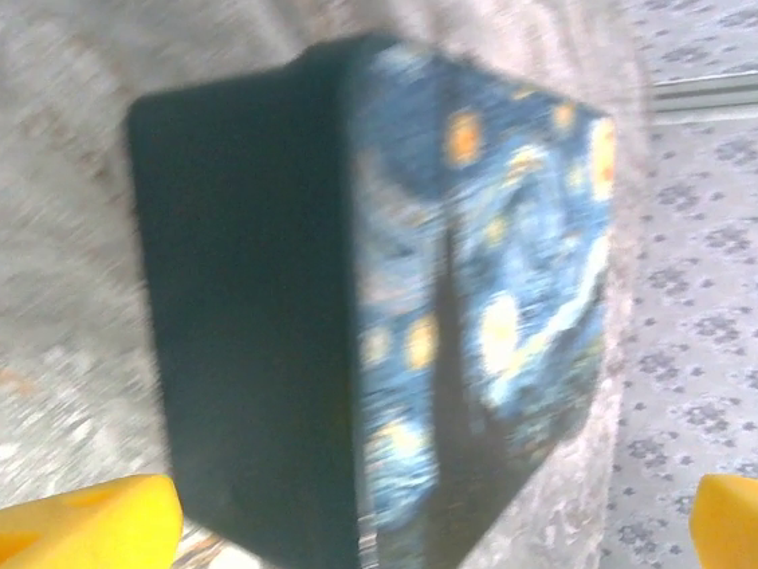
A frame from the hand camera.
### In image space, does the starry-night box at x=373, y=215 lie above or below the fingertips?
Above.

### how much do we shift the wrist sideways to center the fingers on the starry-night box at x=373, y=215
0.011 metres left.

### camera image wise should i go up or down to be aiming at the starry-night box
Up.

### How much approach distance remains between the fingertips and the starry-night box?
0.024 metres.

